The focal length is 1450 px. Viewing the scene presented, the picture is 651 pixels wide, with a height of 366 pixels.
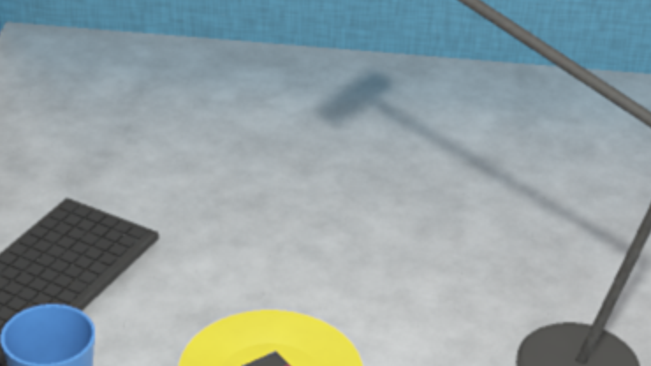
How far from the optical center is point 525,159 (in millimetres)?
1827

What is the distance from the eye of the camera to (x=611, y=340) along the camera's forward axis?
1.524 metres

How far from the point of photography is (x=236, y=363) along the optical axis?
1.493m

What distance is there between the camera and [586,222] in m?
1.723

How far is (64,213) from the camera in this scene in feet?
5.482

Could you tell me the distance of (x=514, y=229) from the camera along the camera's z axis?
1706 mm

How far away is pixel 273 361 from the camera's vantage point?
1251 mm
